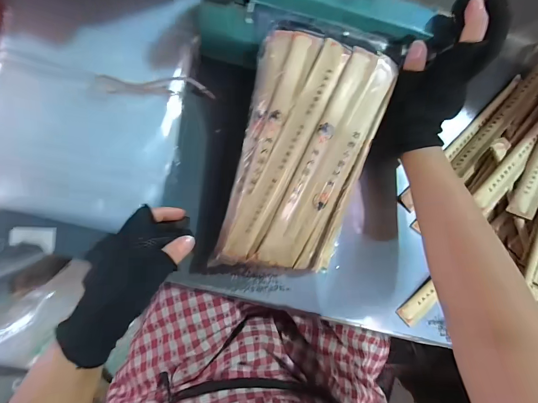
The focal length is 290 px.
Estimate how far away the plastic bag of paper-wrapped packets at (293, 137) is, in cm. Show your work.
Opposite edges: (331, 38), (279, 267)
Physical size ≈ 27.3 cm
Size in pixels = √((331 − 279)² + (267 − 38)²) = 235 px
Distance = focal length × physical size / size in pixels = 290 × 27.3 / 235 = 33.7 cm
